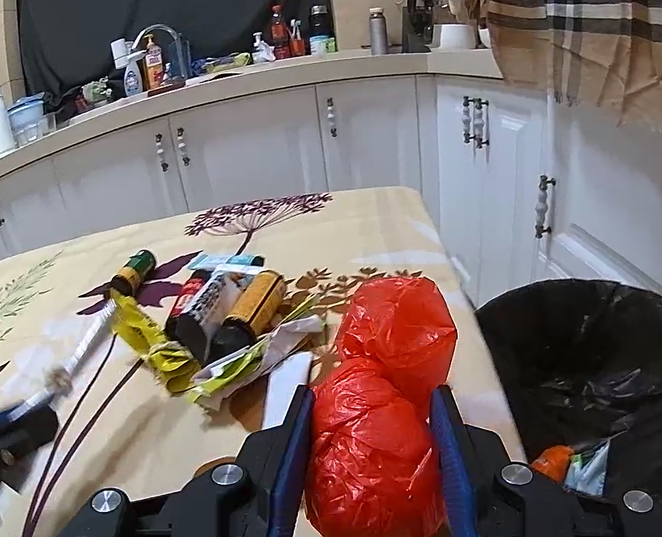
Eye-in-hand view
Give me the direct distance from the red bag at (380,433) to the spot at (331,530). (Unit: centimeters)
2.8 cm.

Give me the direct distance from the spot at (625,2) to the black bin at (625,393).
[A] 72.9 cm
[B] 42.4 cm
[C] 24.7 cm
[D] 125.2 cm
B

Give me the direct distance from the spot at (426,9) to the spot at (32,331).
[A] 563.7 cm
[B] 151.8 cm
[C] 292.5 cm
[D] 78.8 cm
B

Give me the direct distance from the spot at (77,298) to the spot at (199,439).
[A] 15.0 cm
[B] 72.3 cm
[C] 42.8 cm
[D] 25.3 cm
D

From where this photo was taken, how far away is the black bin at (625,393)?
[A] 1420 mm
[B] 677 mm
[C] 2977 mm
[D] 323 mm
D

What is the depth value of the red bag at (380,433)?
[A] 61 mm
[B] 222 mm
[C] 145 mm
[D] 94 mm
D

